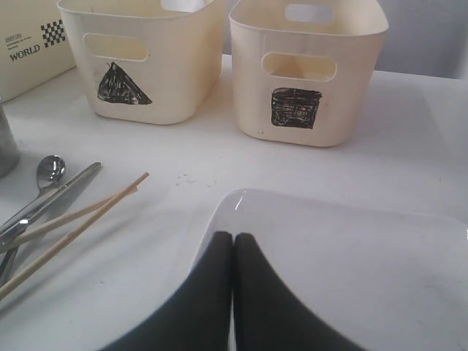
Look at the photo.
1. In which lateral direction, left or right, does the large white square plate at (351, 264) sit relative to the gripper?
right
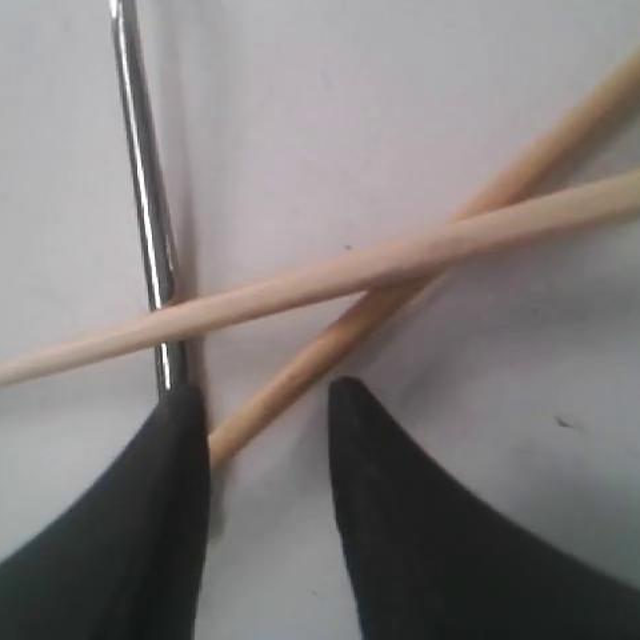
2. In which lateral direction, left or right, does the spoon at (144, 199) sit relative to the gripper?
left
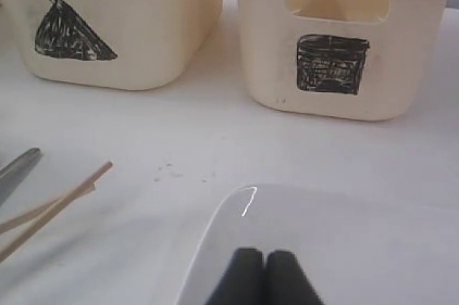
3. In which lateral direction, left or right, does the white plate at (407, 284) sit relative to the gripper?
right
